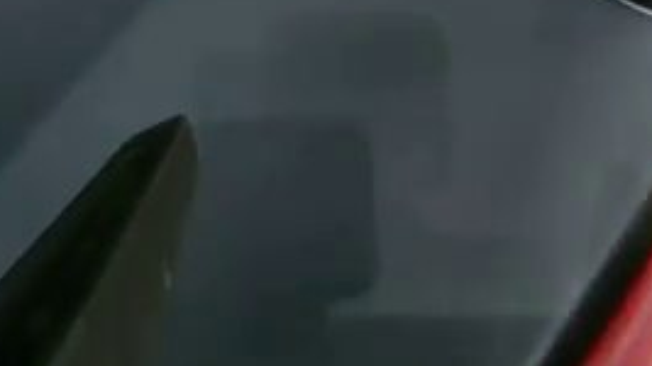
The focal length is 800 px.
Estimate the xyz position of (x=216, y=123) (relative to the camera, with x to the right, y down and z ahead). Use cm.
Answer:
(-2.7, -1.5, 21.4)

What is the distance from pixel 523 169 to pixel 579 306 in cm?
3.6

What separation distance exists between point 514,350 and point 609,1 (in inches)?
3.82

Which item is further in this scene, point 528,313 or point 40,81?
point 40,81

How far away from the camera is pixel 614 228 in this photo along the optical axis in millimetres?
186

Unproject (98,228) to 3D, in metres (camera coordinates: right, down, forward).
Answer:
(-0.027, 0.006, 0.104)

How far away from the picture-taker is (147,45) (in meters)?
0.224

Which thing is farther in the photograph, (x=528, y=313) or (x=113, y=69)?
(x=113, y=69)

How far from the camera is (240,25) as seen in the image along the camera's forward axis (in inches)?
8.74

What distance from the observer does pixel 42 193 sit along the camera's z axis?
21.5 cm

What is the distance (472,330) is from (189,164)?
0.087 metres

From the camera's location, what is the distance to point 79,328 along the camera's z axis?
91 mm

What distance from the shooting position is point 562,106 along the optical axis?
0.199m

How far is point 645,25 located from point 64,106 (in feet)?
0.505

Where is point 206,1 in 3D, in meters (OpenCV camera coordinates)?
(-0.031, -0.049, 0.226)

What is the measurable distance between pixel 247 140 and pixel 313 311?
0.048 metres

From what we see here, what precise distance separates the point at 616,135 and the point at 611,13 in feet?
0.117

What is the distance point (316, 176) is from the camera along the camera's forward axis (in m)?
0.204

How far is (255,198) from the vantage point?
0.205 meters

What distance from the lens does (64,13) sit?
23.1cm
